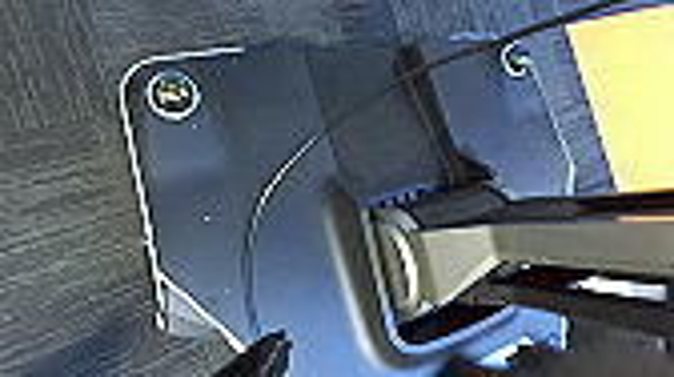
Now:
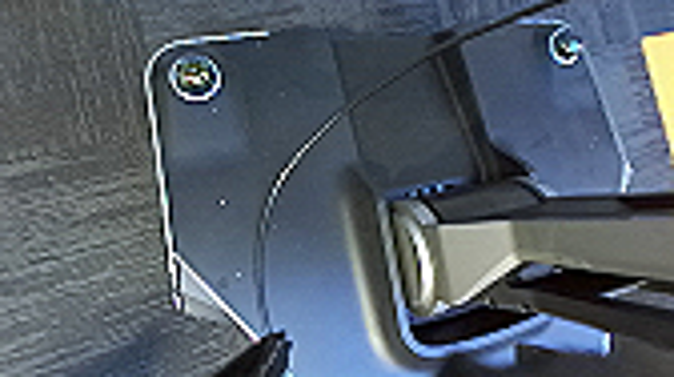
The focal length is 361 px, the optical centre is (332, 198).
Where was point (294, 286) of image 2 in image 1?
[284, 298]
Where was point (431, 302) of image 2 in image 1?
[415, 303]
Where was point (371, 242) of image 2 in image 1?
[355, 250]
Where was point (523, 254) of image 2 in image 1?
[502, 254]
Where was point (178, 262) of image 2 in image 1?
[165, 284]
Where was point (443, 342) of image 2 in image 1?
[427, 340]
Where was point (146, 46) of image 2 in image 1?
[106, 58]
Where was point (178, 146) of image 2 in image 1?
[158, 163]
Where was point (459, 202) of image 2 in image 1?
[435, 208]
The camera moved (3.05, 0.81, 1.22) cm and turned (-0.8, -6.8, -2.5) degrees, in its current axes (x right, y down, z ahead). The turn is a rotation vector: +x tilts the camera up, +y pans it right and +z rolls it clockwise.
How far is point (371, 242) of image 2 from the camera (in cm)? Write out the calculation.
Match in image 1: (355, 250)
Lens distortion: small
Corrected for the turn = (355, 250) rotated by (0.8, 6.8, 2.5) degrees = (396, 247)
Shift in x = 396 - 371 = 25 px
Pixels from centre = 396 - 332 = 64 px
Depth = (focal length * move right - pixels from centre * move ahead) / shift = (361 * 3.05 - 64 * 1.22) / 25 = (1101.05 - 78.08) / 25 = 1022.97 / 25 = 40.9 cm
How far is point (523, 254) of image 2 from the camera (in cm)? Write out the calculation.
Match in image 1: (502, 254)
Lens distortion: small
Corrected for the turn = (502, 254) rotated by (0.8, 6.8, 2.5) degrees = (554, 261)
Shift in x = 554 - 523 = 31 px
Pixels from centre = 554 - 332 = 222 px
Depth = (focal length * move right - pixels from centre * move ahead) / shift = (361 * 3.05 - 222 * 1.22) / 31 = (1101.05 - 270.84) / 31 = 830.21 / 31 = 26.8 cm
